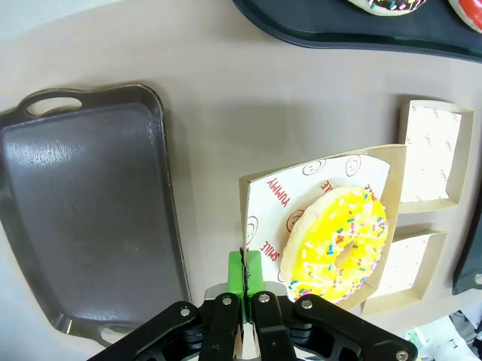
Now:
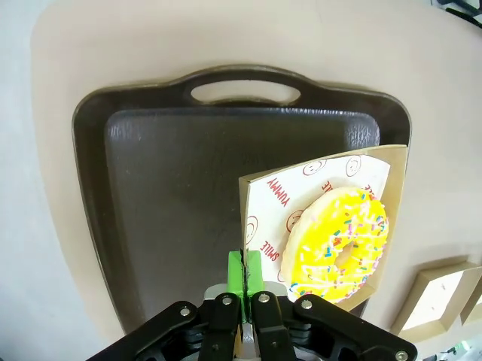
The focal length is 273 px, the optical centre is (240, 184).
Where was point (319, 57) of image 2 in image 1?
[100, 68]
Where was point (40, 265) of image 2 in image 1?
out of view
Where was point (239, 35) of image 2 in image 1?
[53, 68]
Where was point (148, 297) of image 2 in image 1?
[40, 258]
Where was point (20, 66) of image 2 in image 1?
out of view
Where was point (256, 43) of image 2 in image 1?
[62, 70]
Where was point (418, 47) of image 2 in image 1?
[188, 31]
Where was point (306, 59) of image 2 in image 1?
[92, 72]
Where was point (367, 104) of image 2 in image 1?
[131, 95]
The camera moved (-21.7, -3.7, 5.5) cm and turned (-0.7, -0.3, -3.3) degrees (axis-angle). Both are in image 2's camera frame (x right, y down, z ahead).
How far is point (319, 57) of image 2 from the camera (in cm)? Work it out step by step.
Same point in image 1: (100, 68)
Lens distortion: too large to triangulate
Depth by eye ≈ 20.7 cm
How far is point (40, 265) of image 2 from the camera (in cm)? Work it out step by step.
Same point in image 1: out of view, so can't triangulate
Depth by eye ≈ 27.9 cm
